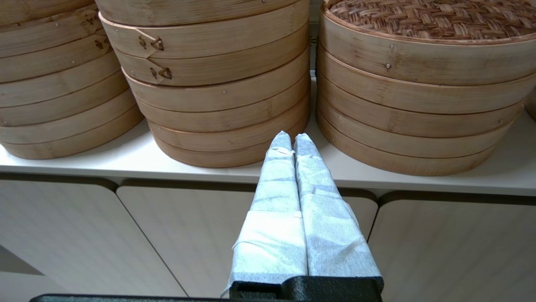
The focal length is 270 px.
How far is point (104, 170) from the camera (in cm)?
43.2
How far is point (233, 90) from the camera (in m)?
0.32
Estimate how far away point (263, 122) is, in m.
0.36
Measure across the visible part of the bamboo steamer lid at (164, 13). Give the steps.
Physical span ≈ 17.8 cm
Endpoints: (101, 13), (265, 13)
Span in the image = 265 - 101 = 164 px
